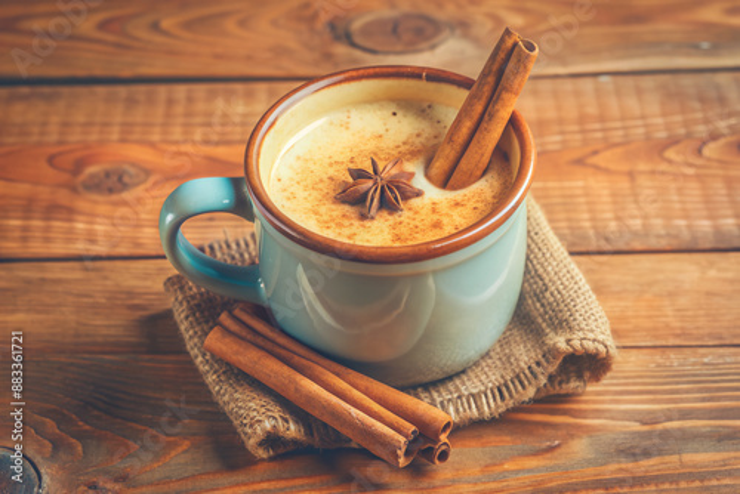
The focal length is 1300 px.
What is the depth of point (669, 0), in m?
0.589
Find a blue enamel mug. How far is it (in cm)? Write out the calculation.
Location: (364, 280)
Opposite edges: (181, 185), (515, 300)
Size in pixels = sqrt((515 - 181)**2 + (300 - 185)**2) = 353 px
True size ~ 10.8 cm
Distance from the camera = focal length * true size / size in pixels = 1300 * 10.8 / 353 = 39.8 cm
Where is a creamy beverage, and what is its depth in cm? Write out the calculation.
Location: (384, 144)
Opposite edges: (271, 170), (511, 182)
Size in pixels = sqrt((511 - 271)**2 + (182 - 170)**2) = 240 px
True size ~ 7.8 cm
Distance from the camera = focal length * true size / size in pixels = 1300 * 7.8 / 240 = 42.2 cm
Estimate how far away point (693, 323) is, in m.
0.452
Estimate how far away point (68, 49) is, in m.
0.569
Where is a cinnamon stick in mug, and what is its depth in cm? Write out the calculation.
Location: (471, 111)
Opposite edges: (434, 184), (512, 31)
Size in pixels = sqrt((512 - 434)**2 + (184 - 31)**2) = 172 px
True size ~ 5.4 cm
Distance from the camera = focal length * true size / size in pixels = 1300 * 5.4 / 172 = 40.8 cm
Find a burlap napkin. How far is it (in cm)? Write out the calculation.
Location: (475, 394)
Opposite edges: (200, 371), (609, 332)
Size in pixels = sqrt((609 - 200)**2 + (371 - 332)**2) = 411 px
True size ~ 13.3 cm
Distance from the camera = focal length * true size / size in pixels = 1300 * 13.3 / 411 = 42.1 cm
